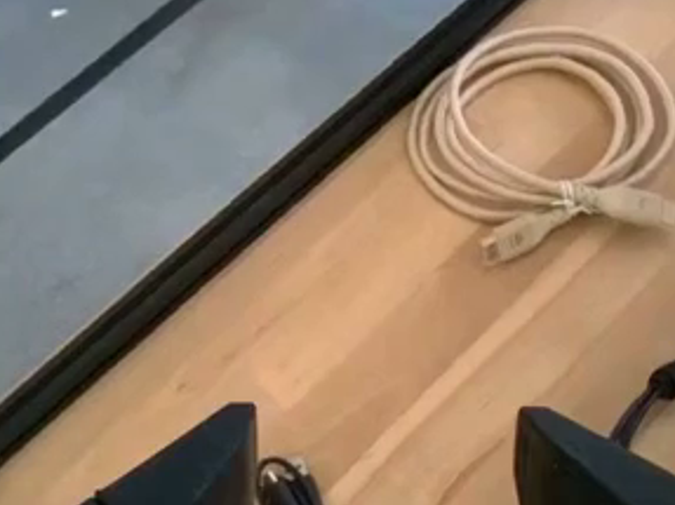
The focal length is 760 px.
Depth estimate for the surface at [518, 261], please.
approx. 17.2 in
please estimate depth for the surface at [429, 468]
approx. 15.0 in
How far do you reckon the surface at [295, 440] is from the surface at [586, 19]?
approx. 13.5 in
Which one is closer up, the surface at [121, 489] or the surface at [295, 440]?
the surface at [121, 489]
